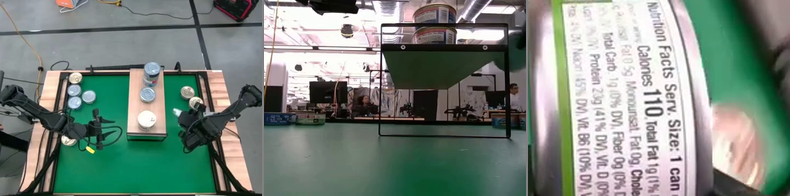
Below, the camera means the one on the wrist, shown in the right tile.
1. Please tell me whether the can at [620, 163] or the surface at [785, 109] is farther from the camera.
the surface at [785, 109]
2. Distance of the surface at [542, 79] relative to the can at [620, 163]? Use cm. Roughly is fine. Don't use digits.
two centimetres
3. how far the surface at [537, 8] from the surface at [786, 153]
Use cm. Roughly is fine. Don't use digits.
forty-three centimetres
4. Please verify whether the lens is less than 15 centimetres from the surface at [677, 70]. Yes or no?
yes
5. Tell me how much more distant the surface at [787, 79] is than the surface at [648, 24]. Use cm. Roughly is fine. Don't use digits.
forty centimetres
